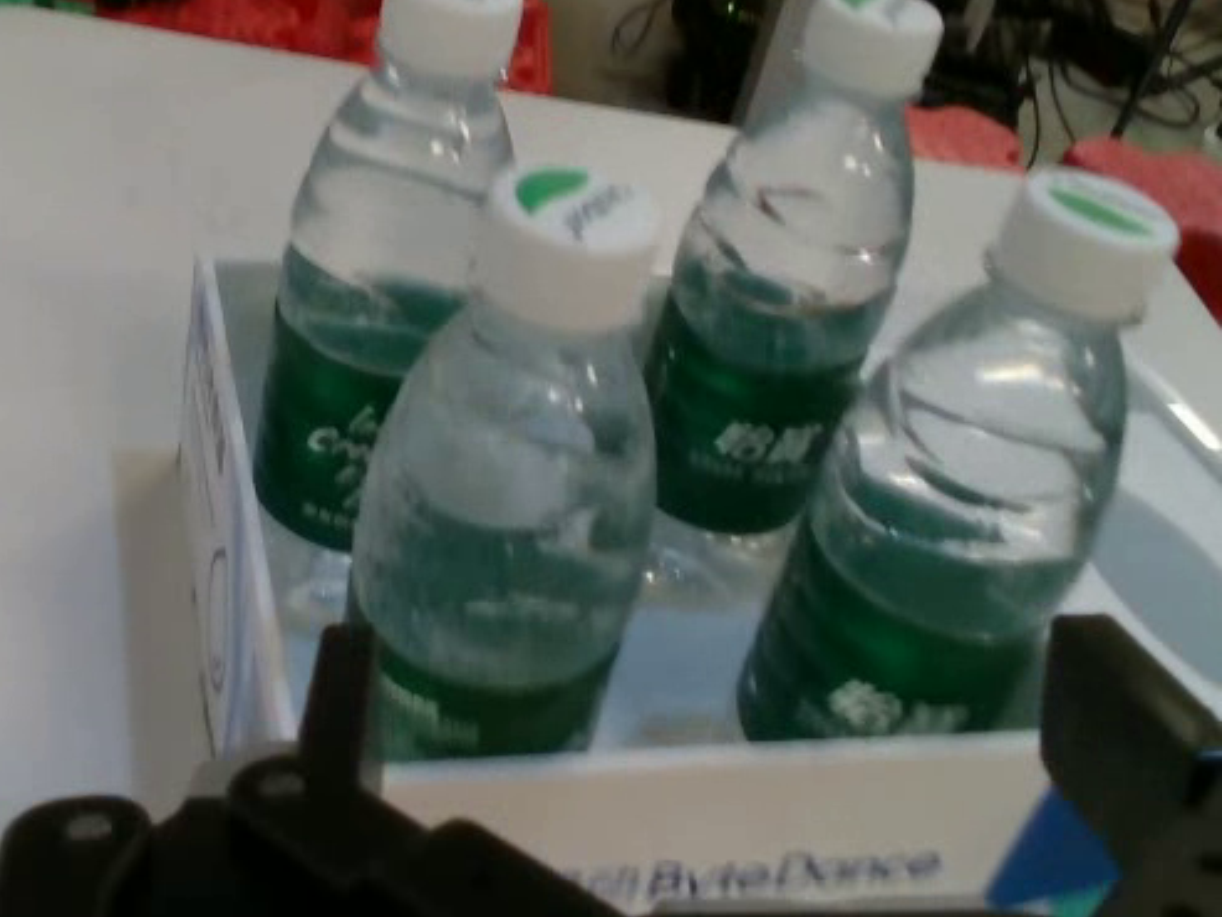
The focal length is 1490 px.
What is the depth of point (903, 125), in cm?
39.6
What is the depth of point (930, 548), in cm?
32.7
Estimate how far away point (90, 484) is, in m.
0.479
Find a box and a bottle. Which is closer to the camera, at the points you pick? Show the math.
Box: pixel (888, 819), depth ≈ 34.3 cm
Bottle: pixel (509, 496), depth ≈ 28.0 cm
Compare the depths: 28.0 < 34.3
Closer to the camera: bottle
